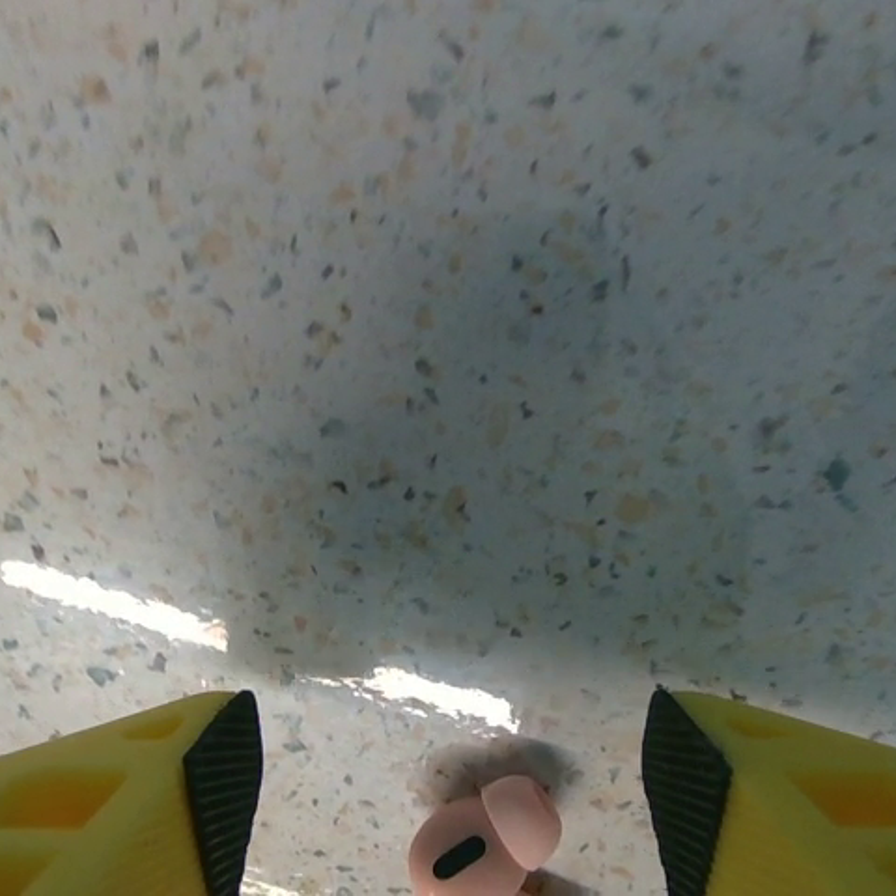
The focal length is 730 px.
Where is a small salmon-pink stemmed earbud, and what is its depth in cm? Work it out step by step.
Location: (480, 844)
Opposite edges: (417, 835), (559, 835)
Apparent size = 559 - 417 = 142 px
True size ≈ 2.0 cm
Distance from the camera = focal length × true size / apparent size = 730 × 2.0 / 142 = 10.3 cm
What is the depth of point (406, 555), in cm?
10.4
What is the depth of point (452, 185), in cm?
9.2
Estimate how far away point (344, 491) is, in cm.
10.2
